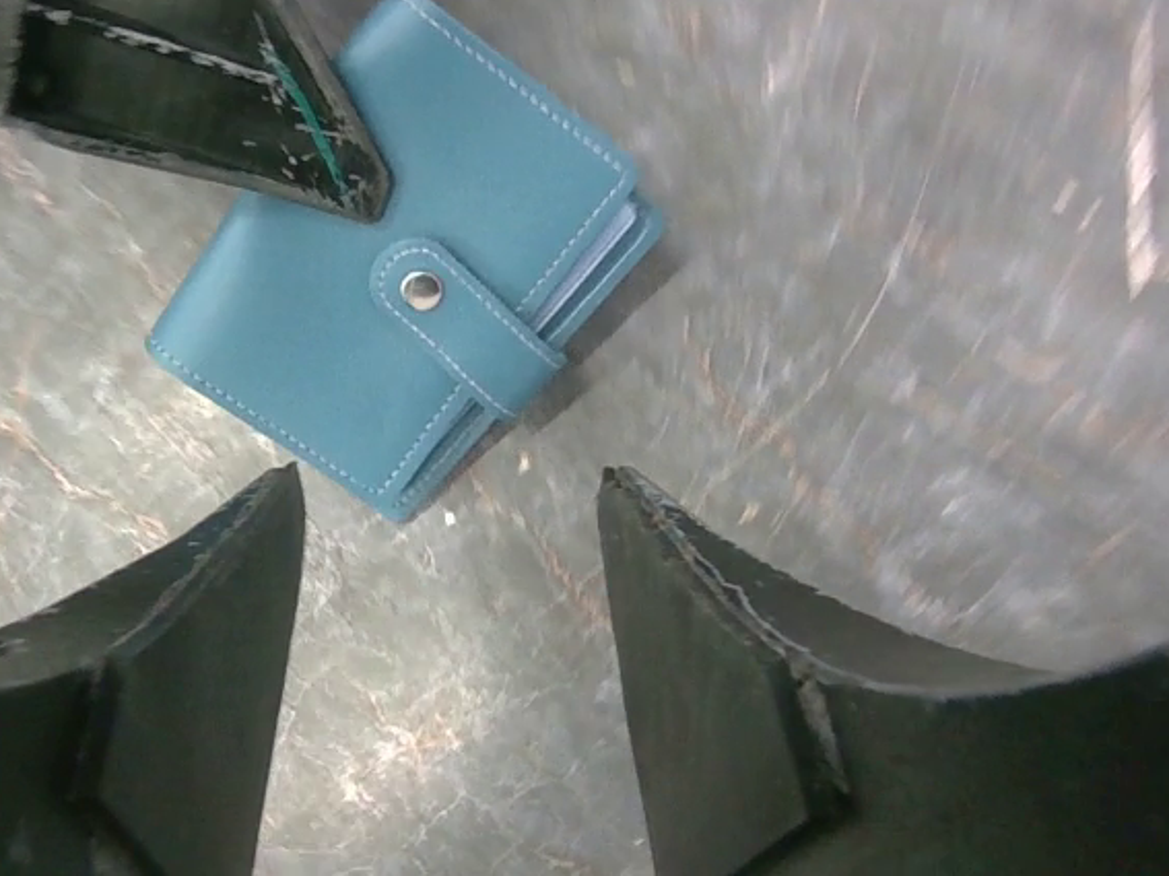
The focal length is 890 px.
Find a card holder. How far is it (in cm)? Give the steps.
Pixel: (370, 334)
Edges: (279, 442), (541, 89)
Span in pixels = sqrt((541 - 279)**2 + (442 - 89)**2) = 440 px
Real span ~ 10.2 cm
Depth = focal length * real span / span in pixels = 890 * 10.2 / 440 = 20.6 cm
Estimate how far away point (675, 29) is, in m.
0.241
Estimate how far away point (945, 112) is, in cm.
22.8
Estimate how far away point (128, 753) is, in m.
0.071
